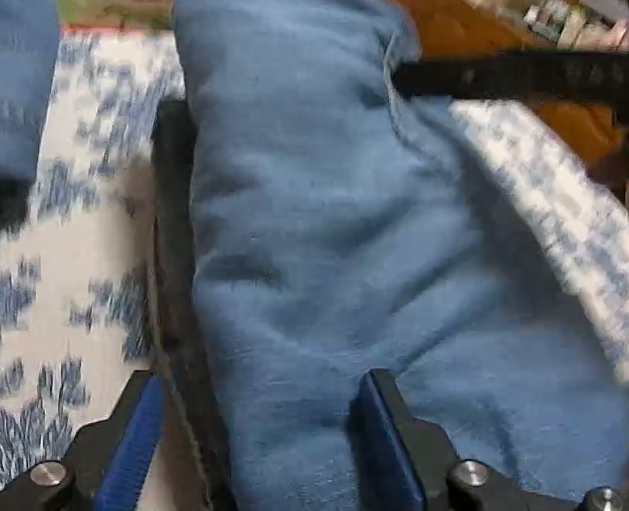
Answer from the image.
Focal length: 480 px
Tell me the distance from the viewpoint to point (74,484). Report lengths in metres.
0.069 m.

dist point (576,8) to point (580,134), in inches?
29.2 in.

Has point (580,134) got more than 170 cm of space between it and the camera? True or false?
False.

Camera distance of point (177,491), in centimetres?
12.8 cm.

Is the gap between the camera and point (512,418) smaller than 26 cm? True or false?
True.

